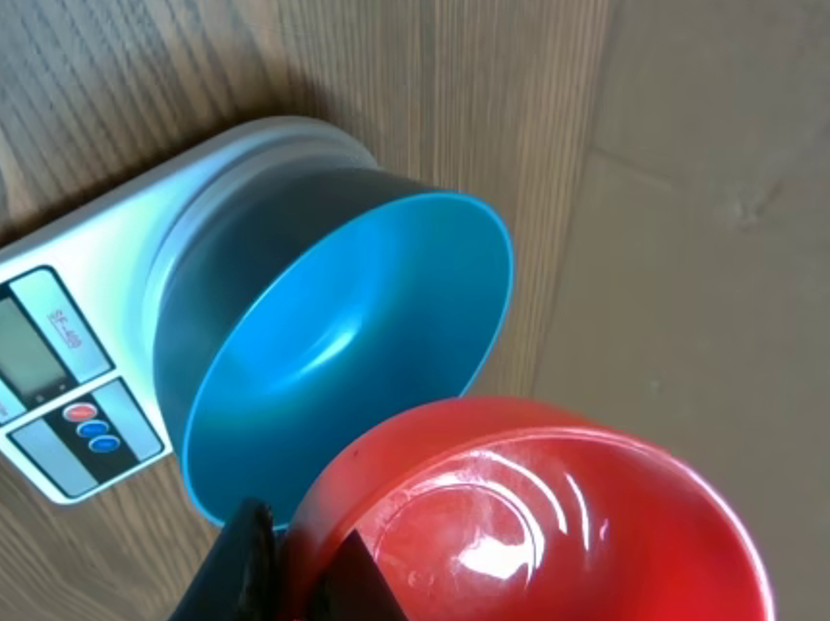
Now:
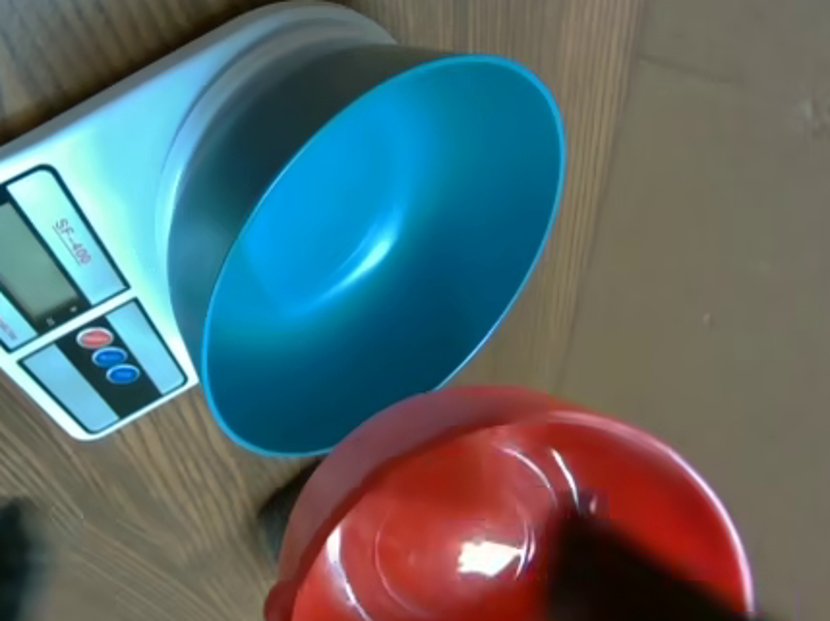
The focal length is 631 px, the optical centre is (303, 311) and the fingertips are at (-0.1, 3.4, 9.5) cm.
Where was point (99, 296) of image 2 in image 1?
[86, 376]
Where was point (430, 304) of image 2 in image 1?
[392, 389]
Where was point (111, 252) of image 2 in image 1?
[100, 337]
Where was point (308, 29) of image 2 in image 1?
[292, 145]
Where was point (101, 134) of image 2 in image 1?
[98, 237]
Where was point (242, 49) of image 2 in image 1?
[232, 160]
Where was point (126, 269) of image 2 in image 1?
[113, 352]
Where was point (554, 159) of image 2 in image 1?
[504, 270]
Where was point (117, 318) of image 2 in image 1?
[101, 394]
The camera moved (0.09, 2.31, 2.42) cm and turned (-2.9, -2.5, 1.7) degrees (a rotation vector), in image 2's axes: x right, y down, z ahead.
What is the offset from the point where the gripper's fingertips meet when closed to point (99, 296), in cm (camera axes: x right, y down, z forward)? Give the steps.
In image 1: (86, 376)
Lens distortion: small
With the camera's turn undone = (86, 376) rotated by (2.9, 2.5, -1.7) degrees = (119, 349)
Shift in y = 349 − 296 = 53 px
Pixels from centre = 349 − 311 = 38 px
Depth = (focal length × move down − pixels from centre × move ahead) ÷ shift = (631 × 2.31 − 38 × 2.42) ÷ 53 = (1457.61 − 91.96) ÷ 53 = 1365.65 ÷ 53 = 25.8 cm
Right of the camera = (x − centre x) × depth ÷ focal length = (99 − 303) × 25.8 ÷ 631 = -8.3 cm
Down from the camera = (y − centre y) × depth ÷ focal length = (296 − 311) × 25.8 ÷ 631 = -0.6 cm
From the fingertips = (right, down, depth) − fingertips = (-8.3, -0.6, 25.8) − (-0.1, 3.4, 9.5) = (-8.2, -4.0, 16.3) cm
Between the fingers? no
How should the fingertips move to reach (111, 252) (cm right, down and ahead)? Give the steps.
In image 1: (100, 337)
Lens distortion: small
With the camera's turn undone = (100, 337) rotated by (2.9, 2.5, -1.7) degrees = (131, 310)
Shift in y = 310 − 252 = 58 px
Pixels from centre = 310 − 311 = -1 px
Depth = (focal length × move down − pixels from centre × move ahead) ÷ shift = (631 × 2.31 − (-1) × 2.42) ÷ 58 = (1457.61 − (-2.42)) ÷ 58 = 1460.03 ÷ 58 = 25.2 cm
Right of the camera = (x − centre x) × depth ÷ focal length = (111 − 303) × 25.2 ÷ 631 = -7.7 cm
Down from the camera = (y − centre y) × depth ÷ focal length = (252 − 311) × 25.2 ÷ 631 = -2.4 cm
From the fingertips = (right, down, depth) − fingertips = (-7.7, -2.4, 25.2) − (-0.1, 3.4, 9.5) = (-7.6, -5.8, 15.7) cm
Between the fingers? no
